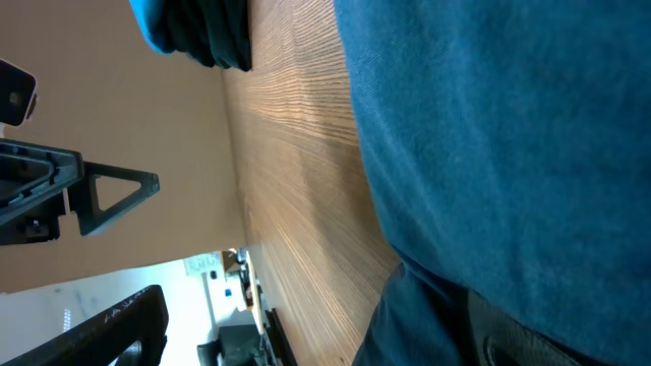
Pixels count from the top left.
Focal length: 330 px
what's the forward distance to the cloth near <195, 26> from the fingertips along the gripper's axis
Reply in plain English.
Only counting the approach direction, the cloth near <195, 26> is forward of the fingertip plane by 372 mm.
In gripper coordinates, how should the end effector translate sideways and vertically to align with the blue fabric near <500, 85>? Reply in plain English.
The alignment correction needed for the blue fabric near <500, 85> in the gripper frame is 42 mm right and 60 mm up.
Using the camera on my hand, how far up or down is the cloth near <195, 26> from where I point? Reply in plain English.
Measured in the wrist cam image, the cloth near <195, 26>'s vertical distance from the end effector's aim line is 78 mm up.
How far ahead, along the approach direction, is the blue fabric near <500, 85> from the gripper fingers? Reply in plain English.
The forward distance from the fingertips along the approach axis to the blue fabric near <500, 85> is 7 mm.
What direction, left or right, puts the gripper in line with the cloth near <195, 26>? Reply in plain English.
Relative to my fingers, the cloth near <195, 26> is on my left.
